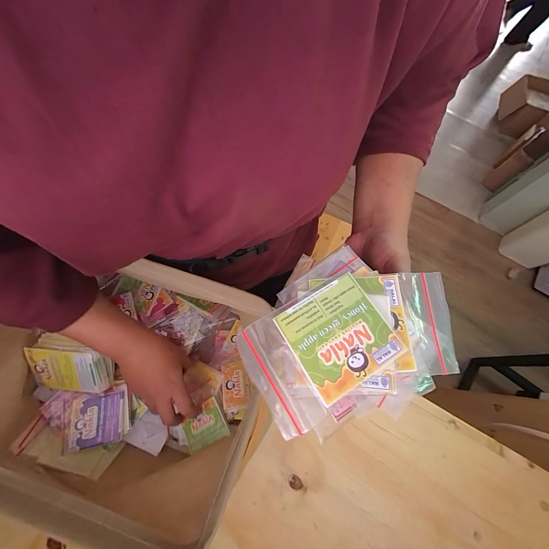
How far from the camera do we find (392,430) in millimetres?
391

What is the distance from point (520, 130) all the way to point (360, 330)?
2301 mm

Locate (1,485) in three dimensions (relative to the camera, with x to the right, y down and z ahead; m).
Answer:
(-0.252, 0.195, 0.229)

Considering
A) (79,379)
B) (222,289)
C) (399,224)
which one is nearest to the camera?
(399,224)

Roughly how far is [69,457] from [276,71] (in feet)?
1.559

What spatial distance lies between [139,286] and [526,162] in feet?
6.222

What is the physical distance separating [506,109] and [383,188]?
231.2 centimetres

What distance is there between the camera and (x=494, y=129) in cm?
171.0

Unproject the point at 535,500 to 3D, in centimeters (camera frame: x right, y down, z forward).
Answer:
(38.7, 33.4, 36.7)

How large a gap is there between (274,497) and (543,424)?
56.5 centimetres

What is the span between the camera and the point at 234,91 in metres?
0.134

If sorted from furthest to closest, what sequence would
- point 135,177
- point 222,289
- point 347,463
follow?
point 347,463, point 222,289, point 135,177

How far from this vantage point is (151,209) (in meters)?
0.164

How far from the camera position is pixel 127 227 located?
16.8 centimetres

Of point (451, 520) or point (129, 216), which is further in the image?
point (451, 520)

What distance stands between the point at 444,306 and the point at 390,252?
0.066 metres

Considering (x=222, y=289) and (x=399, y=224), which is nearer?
(x=399, y=224)

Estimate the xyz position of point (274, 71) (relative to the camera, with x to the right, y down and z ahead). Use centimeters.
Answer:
(0.0, -10.7, 13.0)

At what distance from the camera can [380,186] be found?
0.263 m

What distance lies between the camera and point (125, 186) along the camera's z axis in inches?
5.65

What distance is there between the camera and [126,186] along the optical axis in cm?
14.4

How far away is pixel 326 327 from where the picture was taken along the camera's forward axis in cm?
16.5
